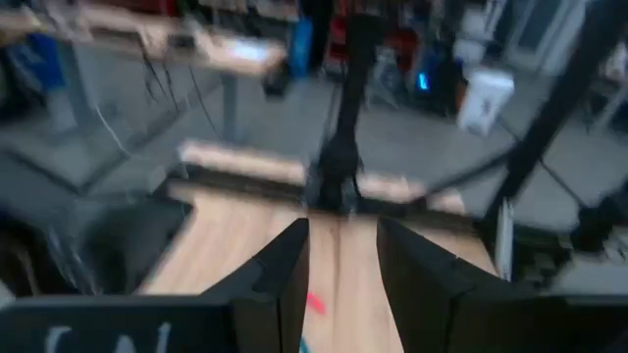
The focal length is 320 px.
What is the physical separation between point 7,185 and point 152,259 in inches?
4.08

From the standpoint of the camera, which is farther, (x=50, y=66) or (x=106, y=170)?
(x=50, y=66)

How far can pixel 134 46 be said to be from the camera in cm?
176.3

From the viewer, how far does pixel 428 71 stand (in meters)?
3.88

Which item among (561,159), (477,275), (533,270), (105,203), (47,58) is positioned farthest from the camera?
(561,159)

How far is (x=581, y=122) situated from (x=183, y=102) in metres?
5.66

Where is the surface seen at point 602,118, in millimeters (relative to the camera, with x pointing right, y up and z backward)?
(4036, 863, -4427)

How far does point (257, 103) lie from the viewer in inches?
134.23

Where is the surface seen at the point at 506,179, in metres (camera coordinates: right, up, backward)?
(0.389, -0.001, -0.645)

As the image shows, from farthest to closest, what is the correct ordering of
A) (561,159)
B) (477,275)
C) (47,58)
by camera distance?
1. (561,159)
2. (47,58)
3. (477,275)

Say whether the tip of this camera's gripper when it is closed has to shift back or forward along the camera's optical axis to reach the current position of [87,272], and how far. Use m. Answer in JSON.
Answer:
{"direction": "forward", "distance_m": 0.107}

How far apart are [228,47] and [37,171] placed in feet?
6.87

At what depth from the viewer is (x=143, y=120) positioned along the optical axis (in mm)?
2714

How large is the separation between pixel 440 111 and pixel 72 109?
12.421ft

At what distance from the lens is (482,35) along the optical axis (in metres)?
3.54

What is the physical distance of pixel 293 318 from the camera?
76 mm

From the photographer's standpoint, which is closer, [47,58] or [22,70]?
[22,70]

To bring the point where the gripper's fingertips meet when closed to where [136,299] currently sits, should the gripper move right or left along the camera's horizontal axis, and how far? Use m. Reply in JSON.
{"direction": "left", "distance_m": 0.031}

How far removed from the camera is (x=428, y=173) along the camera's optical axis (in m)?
2.76

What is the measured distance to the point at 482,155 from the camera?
10.717 ft

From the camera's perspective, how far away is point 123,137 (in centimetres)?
242.9

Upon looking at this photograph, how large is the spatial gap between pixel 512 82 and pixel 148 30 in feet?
11.40

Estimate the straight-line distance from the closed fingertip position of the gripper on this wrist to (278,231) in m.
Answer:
0.56

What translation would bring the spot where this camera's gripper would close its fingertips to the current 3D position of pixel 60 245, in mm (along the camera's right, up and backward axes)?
(-187, -27, -107)

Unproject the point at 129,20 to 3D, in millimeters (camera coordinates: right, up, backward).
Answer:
(-1273, 1082, -2133)

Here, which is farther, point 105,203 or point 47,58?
point 47,58

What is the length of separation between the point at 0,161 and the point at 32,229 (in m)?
0.05
